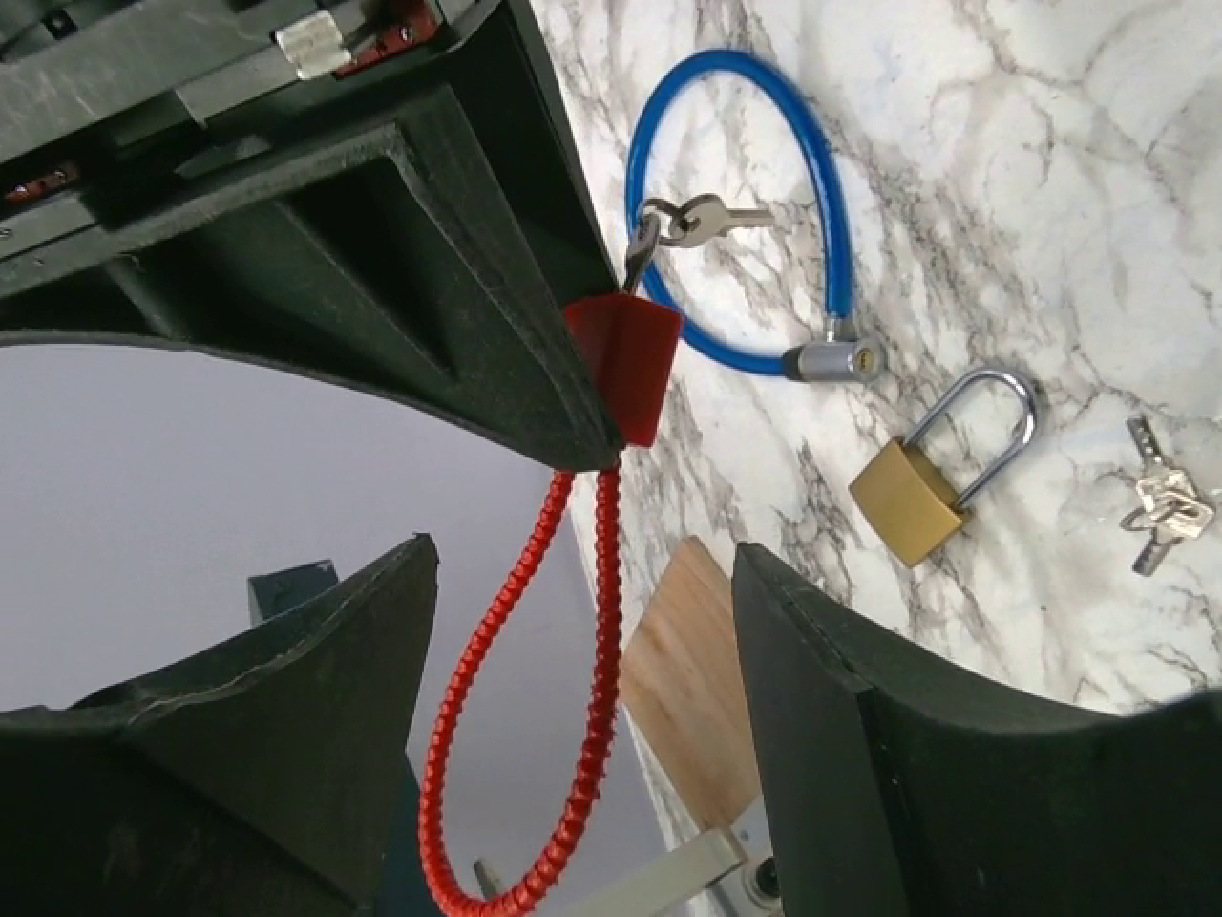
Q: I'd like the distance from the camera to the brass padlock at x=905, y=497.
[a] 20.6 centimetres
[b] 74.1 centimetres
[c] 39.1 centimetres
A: c
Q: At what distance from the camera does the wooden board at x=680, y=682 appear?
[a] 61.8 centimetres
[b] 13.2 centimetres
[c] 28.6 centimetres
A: a
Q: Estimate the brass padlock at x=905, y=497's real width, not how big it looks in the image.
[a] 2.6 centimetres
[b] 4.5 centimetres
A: b
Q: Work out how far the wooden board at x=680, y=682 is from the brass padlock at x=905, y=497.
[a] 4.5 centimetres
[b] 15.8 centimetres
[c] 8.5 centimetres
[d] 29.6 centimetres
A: d
